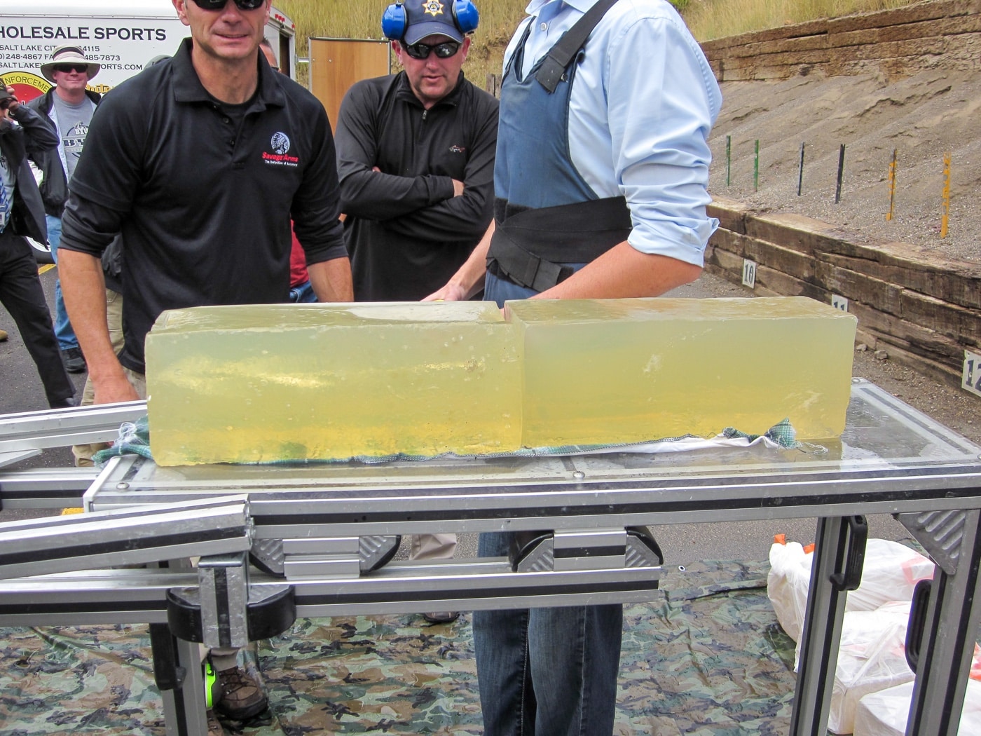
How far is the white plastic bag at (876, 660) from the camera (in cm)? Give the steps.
Opposite edges: (869, 611), (850, 733)
Real size ≈ 32.9 cm
Size in the image = √((869 - 850)² + (733 - 611)²) = 123 px
Focal length ≈ 870 px
Depth = focal length · real size / size in the image = 870 · 32.9 / 123 = 232.7 cm
